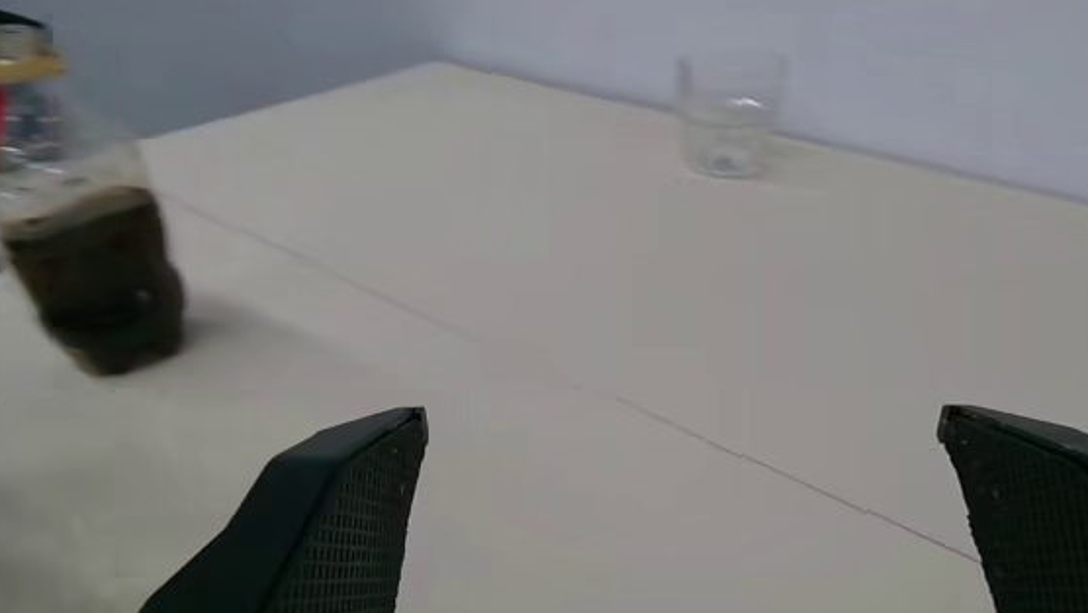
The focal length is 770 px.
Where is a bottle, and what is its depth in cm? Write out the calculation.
Location: (79, 222)
Endpoints: (21, 25), (119, 372)
Apparent size = sqrt((119 - 21)^2 + (372 - 25)^2) = 361 px
Physical size: about 15.4 cm
Distance = focal length * physical size / apparent size = 770 * 15.4 / 361 = 32.8 cm
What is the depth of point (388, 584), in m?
0.087
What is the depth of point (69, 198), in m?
0.325
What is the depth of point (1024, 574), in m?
0.084
